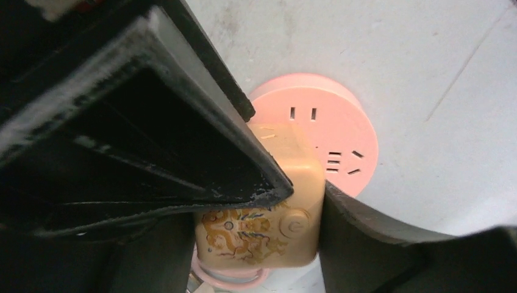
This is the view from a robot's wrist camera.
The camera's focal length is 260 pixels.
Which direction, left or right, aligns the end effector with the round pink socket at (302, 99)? Right.
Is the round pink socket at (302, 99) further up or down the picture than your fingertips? Up.
